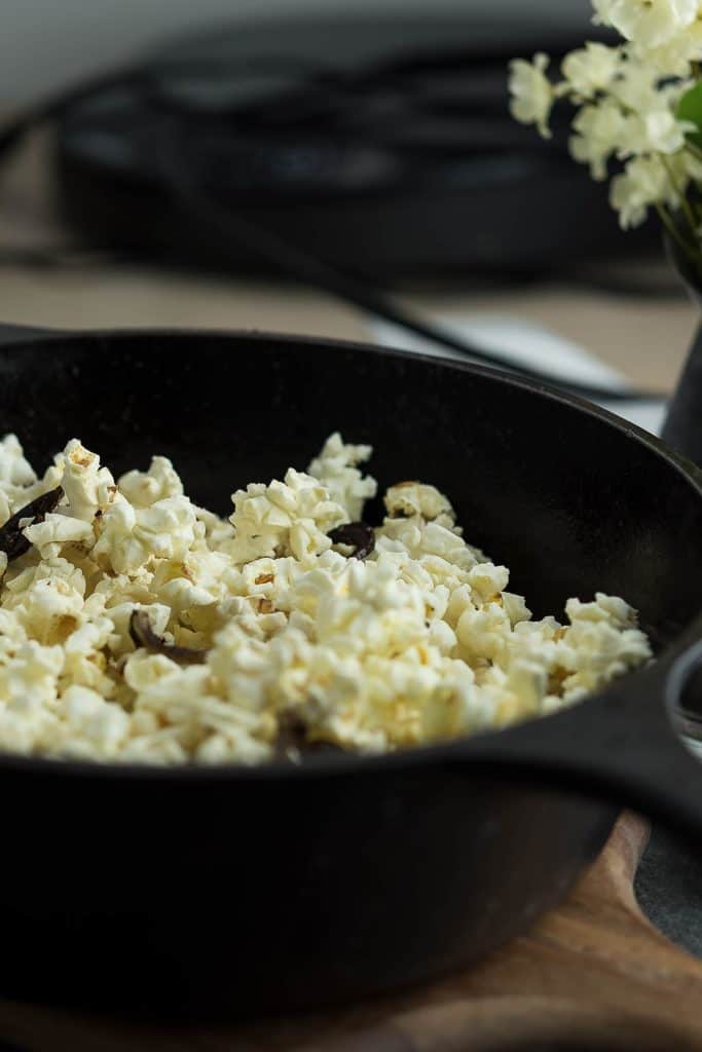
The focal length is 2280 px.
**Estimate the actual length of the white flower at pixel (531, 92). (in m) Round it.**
about 0.03 m

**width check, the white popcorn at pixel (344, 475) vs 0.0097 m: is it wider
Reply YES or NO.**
YES

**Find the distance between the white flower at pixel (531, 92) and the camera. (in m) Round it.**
about 0.87 m

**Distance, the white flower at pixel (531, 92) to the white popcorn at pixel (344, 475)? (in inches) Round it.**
about 7 in

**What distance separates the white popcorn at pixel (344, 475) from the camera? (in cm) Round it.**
about 79 cm

